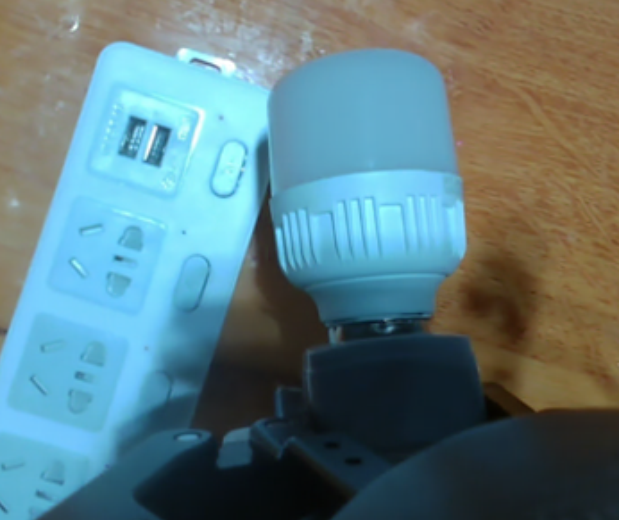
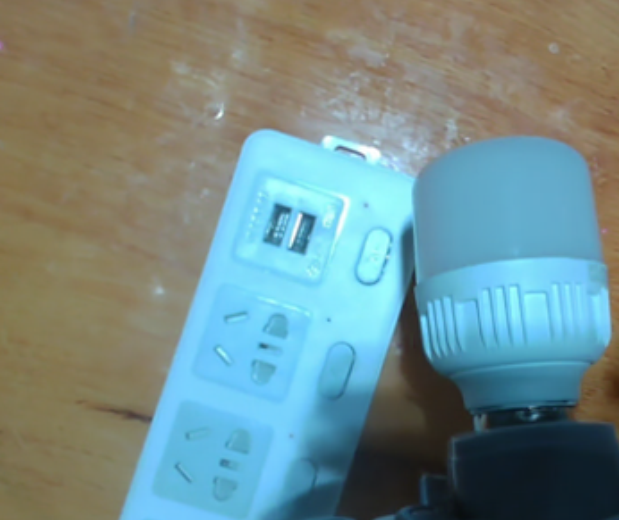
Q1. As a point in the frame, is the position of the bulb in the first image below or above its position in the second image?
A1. Above

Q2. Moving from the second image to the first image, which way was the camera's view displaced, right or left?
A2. Right

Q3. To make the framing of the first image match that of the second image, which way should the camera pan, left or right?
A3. Left

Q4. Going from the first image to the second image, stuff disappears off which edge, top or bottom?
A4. Bottom

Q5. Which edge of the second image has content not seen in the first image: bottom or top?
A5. Top

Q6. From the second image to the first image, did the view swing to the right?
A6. Yes

